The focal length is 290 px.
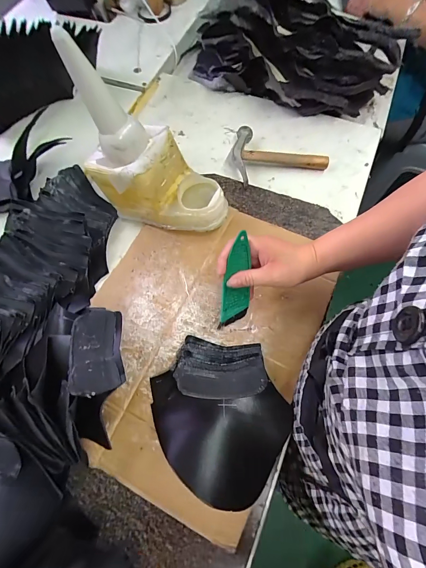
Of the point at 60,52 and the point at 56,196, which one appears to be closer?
the point at 60,52

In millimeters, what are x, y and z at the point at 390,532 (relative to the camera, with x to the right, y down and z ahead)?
(95, 134, 154)

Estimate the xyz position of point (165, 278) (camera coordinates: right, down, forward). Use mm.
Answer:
(-78, -9, 471)

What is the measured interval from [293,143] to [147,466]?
2.032 ft

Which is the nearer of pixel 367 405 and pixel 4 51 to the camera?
pixel 367 405

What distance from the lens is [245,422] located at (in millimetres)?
374

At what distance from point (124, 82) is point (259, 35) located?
0.328 metres

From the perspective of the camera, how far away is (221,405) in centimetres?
38.1

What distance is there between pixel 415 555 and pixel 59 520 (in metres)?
0.389

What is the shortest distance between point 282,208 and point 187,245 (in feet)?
0.610

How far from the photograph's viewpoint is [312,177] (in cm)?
57.1

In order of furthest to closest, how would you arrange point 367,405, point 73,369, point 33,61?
point 33,61 > point 73,369 > point 367,405

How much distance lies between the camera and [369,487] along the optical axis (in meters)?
0.176

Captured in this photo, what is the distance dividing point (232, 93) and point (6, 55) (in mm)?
484

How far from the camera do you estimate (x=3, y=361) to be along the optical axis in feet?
1.336

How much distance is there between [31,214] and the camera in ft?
1.549

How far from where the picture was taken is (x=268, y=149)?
572mm

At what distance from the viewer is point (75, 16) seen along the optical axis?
844mm

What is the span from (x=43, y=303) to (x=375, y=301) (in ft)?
1.469

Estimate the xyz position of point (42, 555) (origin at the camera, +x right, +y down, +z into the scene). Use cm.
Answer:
(-19.3, 30.6, 32.4)

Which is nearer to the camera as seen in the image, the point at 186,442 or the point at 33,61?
the point at 186,442

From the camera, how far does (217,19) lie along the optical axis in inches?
24.52

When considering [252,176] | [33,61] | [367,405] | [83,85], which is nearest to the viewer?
[367,405]
